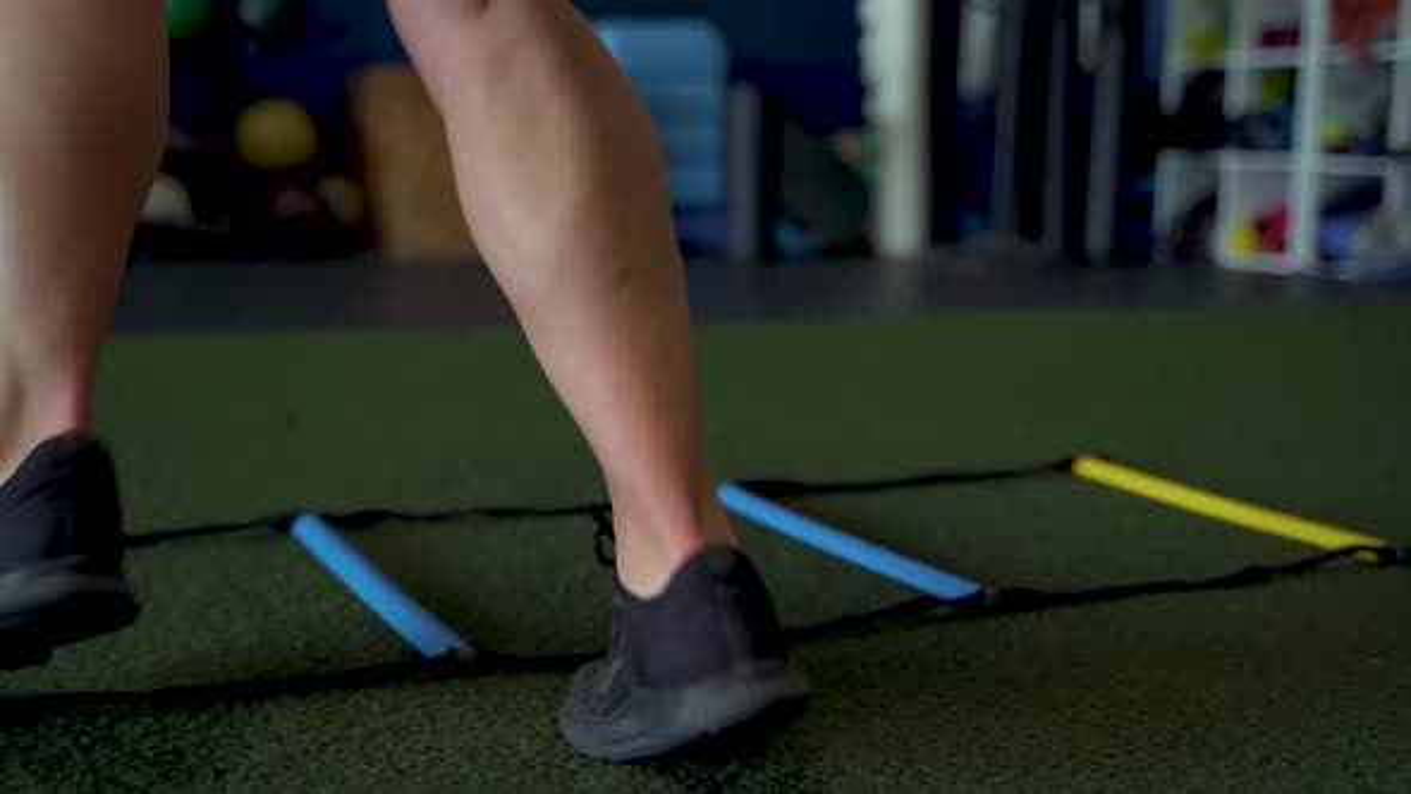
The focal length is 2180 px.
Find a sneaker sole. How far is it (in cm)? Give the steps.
Location: (687, 713)
Edge pixels: (570, 742), (807, 682)
Span in pixels = sqrt((807 - 570)^2 + (742 - 682)^2) = 244 px
True span ≈ 14.4 cm
Depth = focal length * true span / span in pixels = 2180 * 14.4 / 244 = 128.7 cm
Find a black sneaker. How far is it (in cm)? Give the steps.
Location: (685, 666)
Edge pixels: (570, 742), (771, 603)
Span in pixels = sqrt((771 - 570)^2 + (742 - 603)^2) = 244 px
True span ≈ 14.6 cm
Depth = focal length * true span / span in pixels = 2180 * 14.6 / 244 = 130.4 cm
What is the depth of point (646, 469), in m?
1.306
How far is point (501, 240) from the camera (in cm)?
131.0
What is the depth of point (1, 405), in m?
1.374
